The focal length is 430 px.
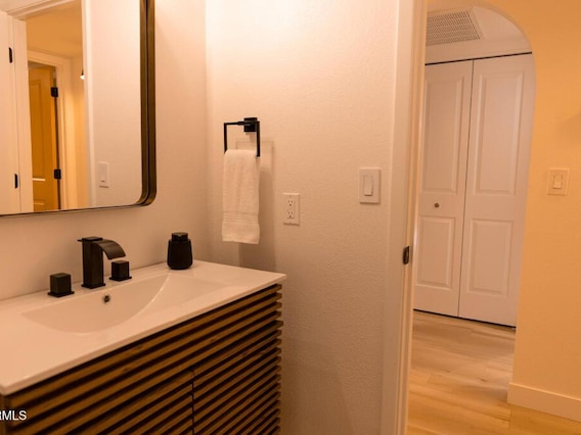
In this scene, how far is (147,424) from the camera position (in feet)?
3.39

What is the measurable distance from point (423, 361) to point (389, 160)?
1890mm

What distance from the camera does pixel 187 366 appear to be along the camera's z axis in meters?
1.14

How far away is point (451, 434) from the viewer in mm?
2123

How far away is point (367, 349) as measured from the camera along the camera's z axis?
5.23ft

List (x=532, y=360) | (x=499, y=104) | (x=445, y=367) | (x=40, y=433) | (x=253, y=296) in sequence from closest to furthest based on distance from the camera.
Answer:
(x=40, y=433) < (x=253, y=296) < (x=532, y=360) < (x=445, y=367) < (x=499, y=104)

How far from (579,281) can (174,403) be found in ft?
6.81

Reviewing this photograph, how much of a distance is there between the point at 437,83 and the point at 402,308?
8.76ft

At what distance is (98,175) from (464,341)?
2863 millimetres

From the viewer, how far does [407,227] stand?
151 cm

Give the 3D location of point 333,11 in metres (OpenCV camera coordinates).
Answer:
(0.16, -0.74, 1.56)

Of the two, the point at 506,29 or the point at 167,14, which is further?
the point at 506,29

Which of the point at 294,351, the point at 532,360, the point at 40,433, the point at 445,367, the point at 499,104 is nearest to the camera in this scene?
the point at 40,433

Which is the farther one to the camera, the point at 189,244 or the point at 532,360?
the point at 532,360

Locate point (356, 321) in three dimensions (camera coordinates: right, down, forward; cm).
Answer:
(24, 39, 161)

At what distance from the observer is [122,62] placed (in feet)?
4.98

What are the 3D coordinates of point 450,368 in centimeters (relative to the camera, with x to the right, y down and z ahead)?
(103, 98, 281)

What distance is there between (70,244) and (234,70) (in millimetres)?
949

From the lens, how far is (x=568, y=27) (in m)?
2.16

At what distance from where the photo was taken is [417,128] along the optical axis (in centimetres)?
152

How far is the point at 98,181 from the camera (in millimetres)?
1447

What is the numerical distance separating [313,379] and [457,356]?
1681mm

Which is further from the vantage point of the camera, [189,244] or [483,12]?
[483,12]
